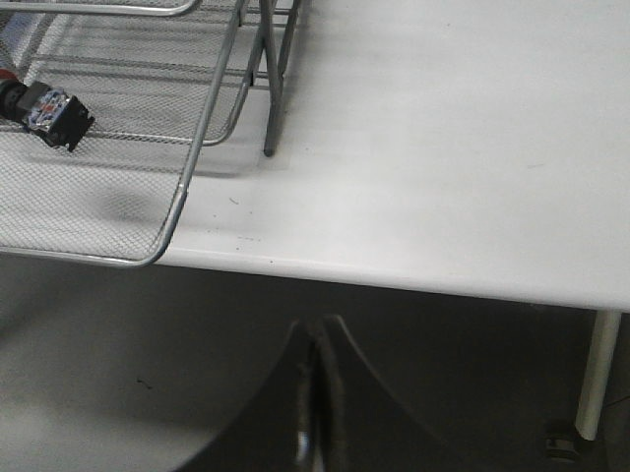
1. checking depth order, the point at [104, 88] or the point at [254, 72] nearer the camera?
the point at [254, 72]
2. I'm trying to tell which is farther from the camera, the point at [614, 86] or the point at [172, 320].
the point at [172, 320]
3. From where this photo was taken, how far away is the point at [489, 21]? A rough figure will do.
0.54 m
